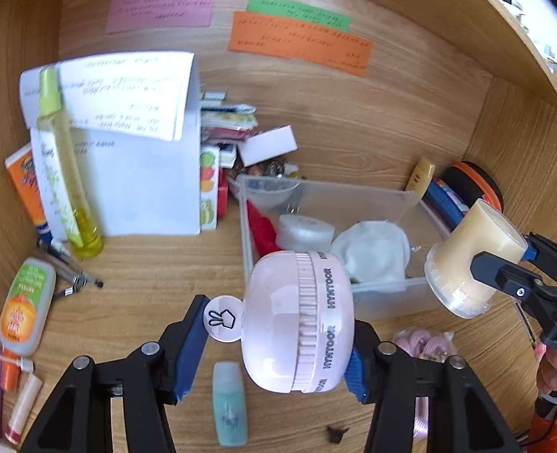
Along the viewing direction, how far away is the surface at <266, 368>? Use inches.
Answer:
About 2.9 in from the camera.
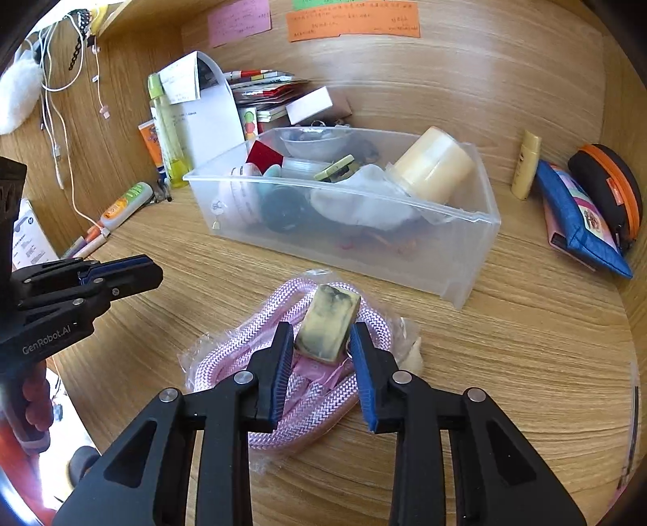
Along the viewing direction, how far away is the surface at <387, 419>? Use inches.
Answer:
About 2.5 in from the camera.
